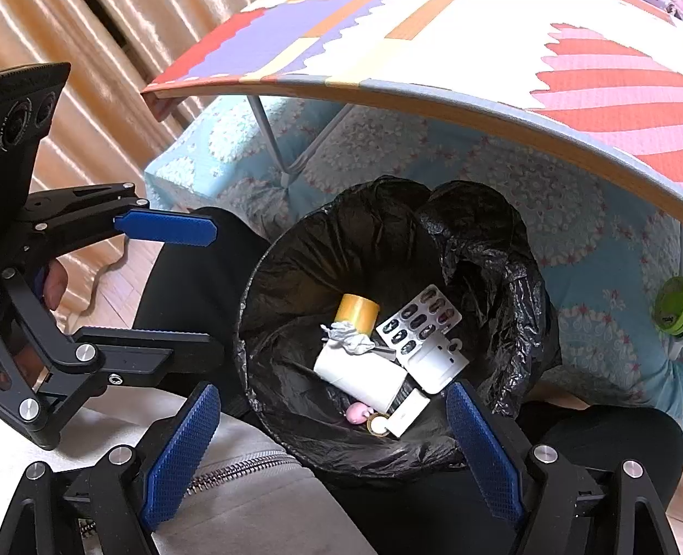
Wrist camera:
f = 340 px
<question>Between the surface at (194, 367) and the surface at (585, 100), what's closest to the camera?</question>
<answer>surface at (194, 367)</answer>
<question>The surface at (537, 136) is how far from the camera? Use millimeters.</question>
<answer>144</answer>
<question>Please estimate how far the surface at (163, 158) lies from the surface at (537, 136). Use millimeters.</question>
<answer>869</answer>
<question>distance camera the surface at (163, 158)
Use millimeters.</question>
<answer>757</answer>
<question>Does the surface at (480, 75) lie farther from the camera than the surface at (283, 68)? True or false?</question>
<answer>False.</answer>
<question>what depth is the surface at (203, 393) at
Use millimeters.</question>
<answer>100</answer>
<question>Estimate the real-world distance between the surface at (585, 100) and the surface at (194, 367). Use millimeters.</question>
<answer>250</answer>
